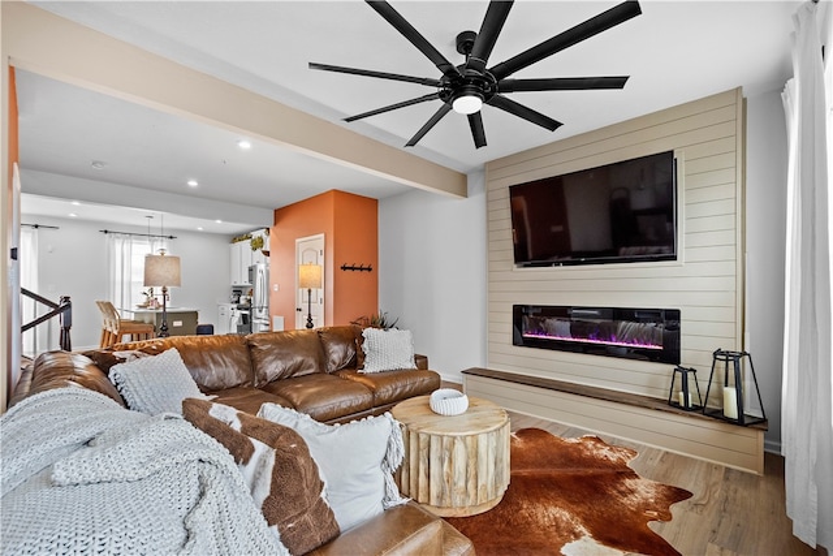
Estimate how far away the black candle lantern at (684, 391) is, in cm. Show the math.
Endpoints: (685, 366), (685, 410)
Real size ≈ 34.6 cm
Apparent size = 410 − 366 = 44 px
Focal length ≈ 380 px
Distance = focal length × real size / apparent size = 380 × 34.6 / 44 = 298.8 cm
